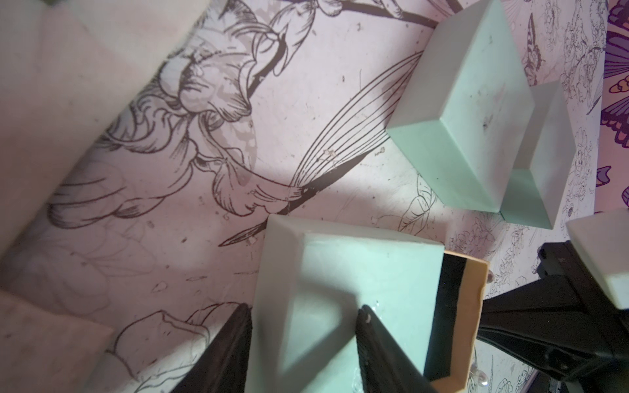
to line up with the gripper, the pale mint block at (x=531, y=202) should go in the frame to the left.
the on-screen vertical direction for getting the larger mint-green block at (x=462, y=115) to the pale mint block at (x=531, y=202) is down
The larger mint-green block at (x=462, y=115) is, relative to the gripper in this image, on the right.
